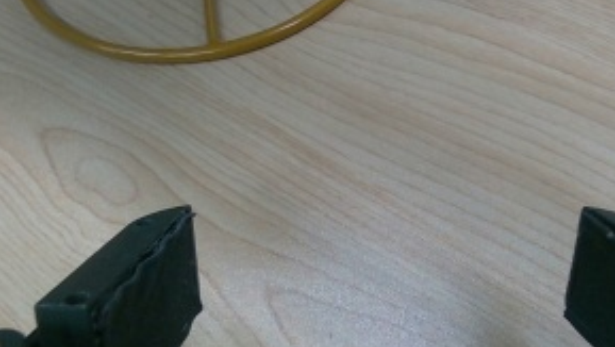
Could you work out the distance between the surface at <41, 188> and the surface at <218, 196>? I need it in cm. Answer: I get 5.7 cm.
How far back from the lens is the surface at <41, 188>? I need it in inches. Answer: Maybe 6.0 in.
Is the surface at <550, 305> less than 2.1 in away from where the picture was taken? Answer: No
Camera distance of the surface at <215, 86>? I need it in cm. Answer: Approximately 16.7 cm.
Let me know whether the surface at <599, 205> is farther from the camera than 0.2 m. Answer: No
